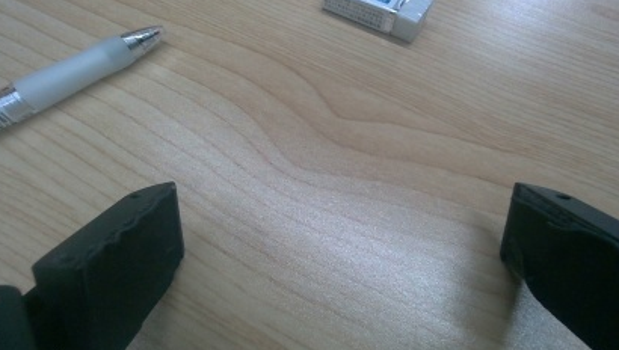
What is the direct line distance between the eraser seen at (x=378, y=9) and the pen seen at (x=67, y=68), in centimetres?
11.9 cm.
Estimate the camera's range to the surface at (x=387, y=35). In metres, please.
0.137 m.
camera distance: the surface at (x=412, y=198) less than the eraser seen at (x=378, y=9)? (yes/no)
Yes.
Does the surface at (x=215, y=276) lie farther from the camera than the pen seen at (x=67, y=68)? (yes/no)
No.
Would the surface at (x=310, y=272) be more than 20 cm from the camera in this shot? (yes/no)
No.
